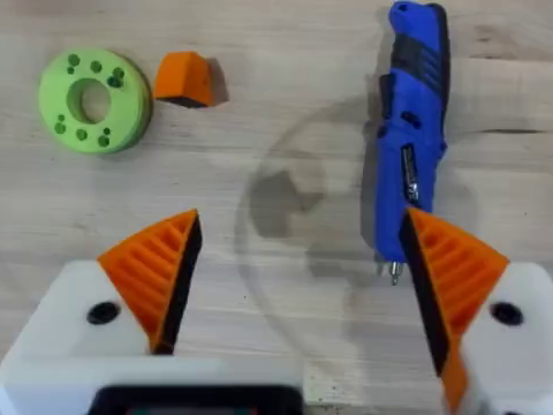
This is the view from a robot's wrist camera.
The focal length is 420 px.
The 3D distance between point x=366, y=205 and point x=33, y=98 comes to 12.2 in.
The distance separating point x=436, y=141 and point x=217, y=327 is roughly 10.0 in.
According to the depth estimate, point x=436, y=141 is 12.6 in from the camera.
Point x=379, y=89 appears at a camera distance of 13.9 in.
